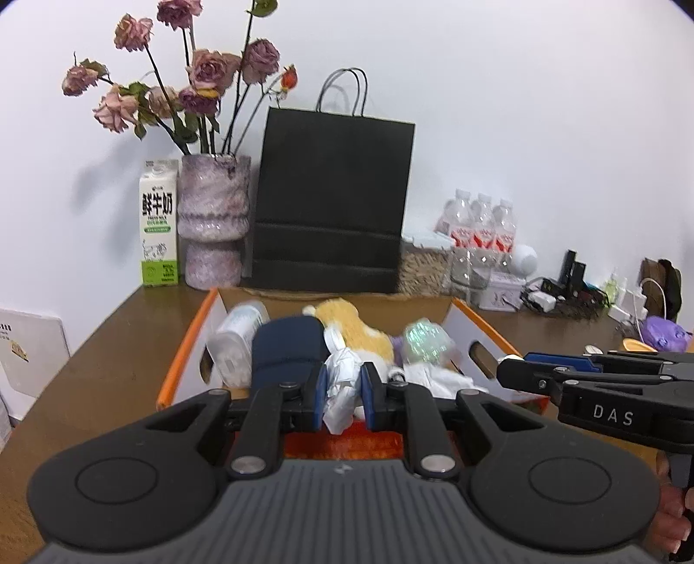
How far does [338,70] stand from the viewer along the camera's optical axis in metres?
0.523

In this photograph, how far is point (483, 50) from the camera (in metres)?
0.535

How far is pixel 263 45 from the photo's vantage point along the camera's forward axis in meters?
0.361

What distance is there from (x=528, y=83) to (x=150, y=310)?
3.064 ft

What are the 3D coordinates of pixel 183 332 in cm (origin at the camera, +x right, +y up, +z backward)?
(-22.3, -5.8, -40.8)

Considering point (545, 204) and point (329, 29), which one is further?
point (545, 204)

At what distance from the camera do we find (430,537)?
0.128ft

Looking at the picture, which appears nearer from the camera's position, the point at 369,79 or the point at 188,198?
the point at 188,198

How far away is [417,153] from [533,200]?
334 millimetres

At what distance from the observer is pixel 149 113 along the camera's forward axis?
378mm

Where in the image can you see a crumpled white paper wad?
(341,390)

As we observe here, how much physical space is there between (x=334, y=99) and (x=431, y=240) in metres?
0.337

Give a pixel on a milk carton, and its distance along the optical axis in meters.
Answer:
[158, 223], 0.505 meters

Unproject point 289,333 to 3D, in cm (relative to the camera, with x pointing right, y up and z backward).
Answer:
(-5.2, -4.1, -30.1)

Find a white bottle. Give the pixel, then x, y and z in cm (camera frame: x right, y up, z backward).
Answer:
[236,342], at (-10.3, -5.0, -29.6)

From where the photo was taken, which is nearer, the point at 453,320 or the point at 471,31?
the point at 453,320

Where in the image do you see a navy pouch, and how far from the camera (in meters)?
(286, 347), 0.285 meters

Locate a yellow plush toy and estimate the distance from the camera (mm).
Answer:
(351, 329), 332 mm

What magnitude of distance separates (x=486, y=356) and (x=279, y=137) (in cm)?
44.6

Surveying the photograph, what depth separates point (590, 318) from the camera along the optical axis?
637 millimetres

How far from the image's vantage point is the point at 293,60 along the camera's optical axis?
51.3cm

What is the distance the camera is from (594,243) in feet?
2.497

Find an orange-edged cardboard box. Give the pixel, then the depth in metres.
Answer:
(187,342), 0.257 metres
